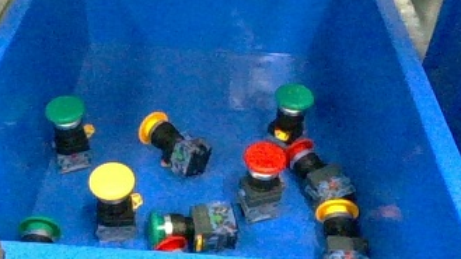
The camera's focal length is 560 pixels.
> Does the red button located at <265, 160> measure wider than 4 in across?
No.
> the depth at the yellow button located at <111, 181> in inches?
19.2
